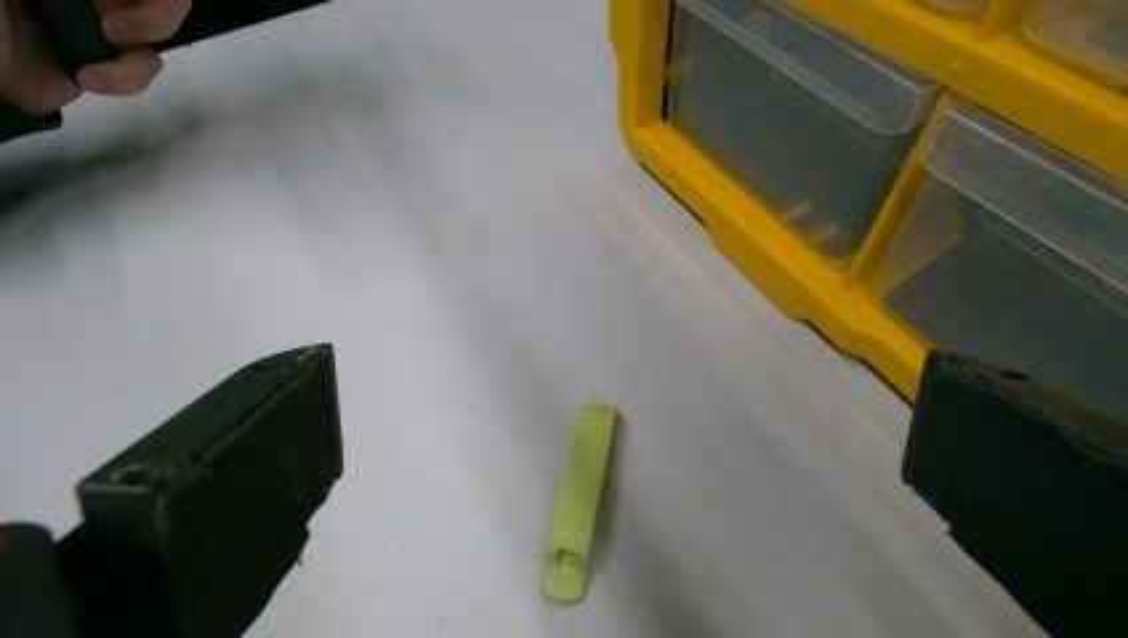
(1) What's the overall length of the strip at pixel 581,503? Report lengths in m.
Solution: My estimate is 0.067 m.
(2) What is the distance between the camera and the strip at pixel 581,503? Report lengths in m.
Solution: 0.189 m from the camera.
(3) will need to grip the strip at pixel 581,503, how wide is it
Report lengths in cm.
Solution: Just about 1.4 cm.
